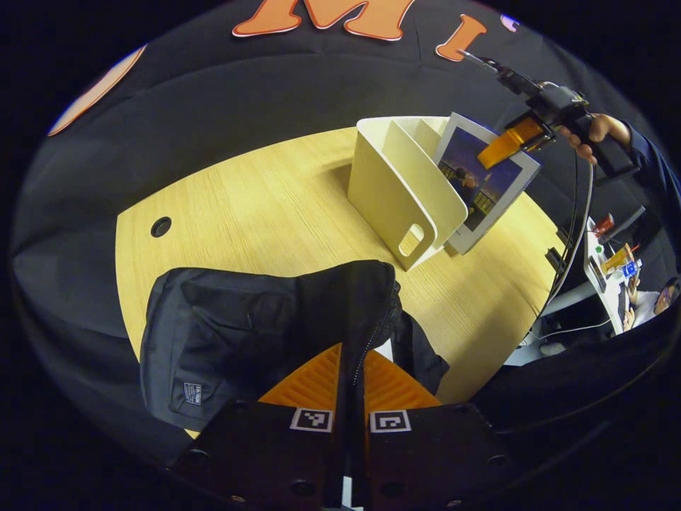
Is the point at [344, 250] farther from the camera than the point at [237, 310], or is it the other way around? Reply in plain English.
The point at [344, 250] is further away.

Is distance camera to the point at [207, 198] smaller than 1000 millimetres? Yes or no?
Yes

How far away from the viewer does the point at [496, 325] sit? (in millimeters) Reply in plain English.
Close to 366 millimetres.

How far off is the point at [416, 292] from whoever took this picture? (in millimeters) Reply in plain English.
I'd say 388 millimetres.

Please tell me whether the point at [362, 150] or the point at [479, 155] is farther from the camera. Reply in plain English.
The point at [362, 150] is the farther one.

